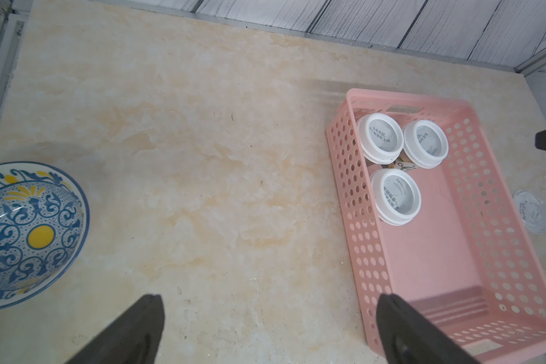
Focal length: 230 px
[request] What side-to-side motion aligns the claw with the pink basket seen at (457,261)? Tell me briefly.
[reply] Probably 31.7 cm to the right.
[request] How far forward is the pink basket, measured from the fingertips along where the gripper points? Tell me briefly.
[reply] Looks like 20.7 cm.
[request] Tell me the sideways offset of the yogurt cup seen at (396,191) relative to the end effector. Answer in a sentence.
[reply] I'd say 17.6 cm to the right.
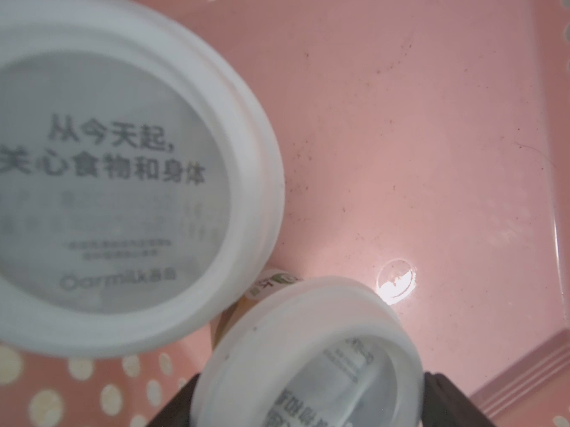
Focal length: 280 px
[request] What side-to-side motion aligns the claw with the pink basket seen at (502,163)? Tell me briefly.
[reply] Probably 10.9 cm to the right.
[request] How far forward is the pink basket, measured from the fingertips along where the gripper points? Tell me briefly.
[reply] Looks like 9.5 cm.
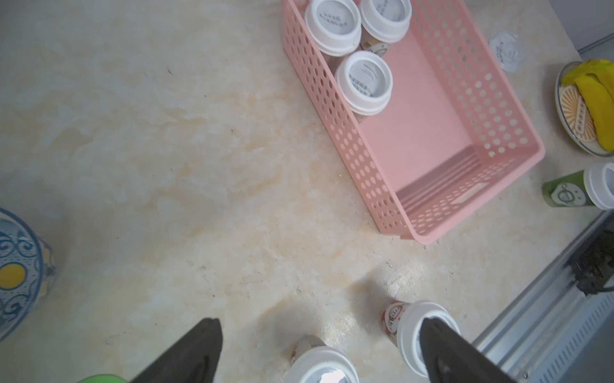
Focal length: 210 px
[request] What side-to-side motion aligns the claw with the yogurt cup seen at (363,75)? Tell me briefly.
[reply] Probably 6.1 cm to the right.
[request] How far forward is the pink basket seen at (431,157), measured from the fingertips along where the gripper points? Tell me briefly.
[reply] Looks like 27.9 cm.
